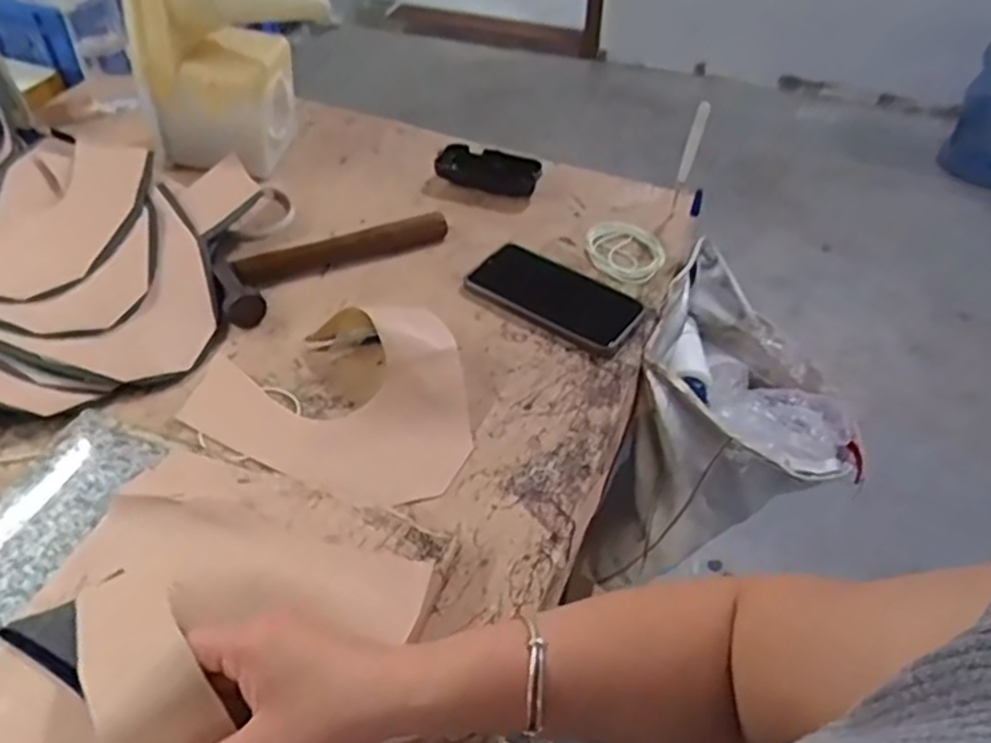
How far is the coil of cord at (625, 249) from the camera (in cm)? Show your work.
Opposite edges: (586, 253), (665, 253)
Actual size across the view: about 7.8 cm
Apparent size = 665 - 586 = 79 px
Focal length: about 770 px
Distance from the camera = focal length * actual size / apparent size = 770 * 7.8 / 79 = 76.0 cm
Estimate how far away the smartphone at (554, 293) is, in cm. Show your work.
Opposite edges: (482, 261), (630, 334)
Actual size across the view: about 15.1 cm
Apparent size = sqrt((630 - 482)^2 + (334 - 261)^2) = 165 px
Distance from the camera = focal length * actual size / apparent size = 770 * 15.1 / 165 = 70.5 cm
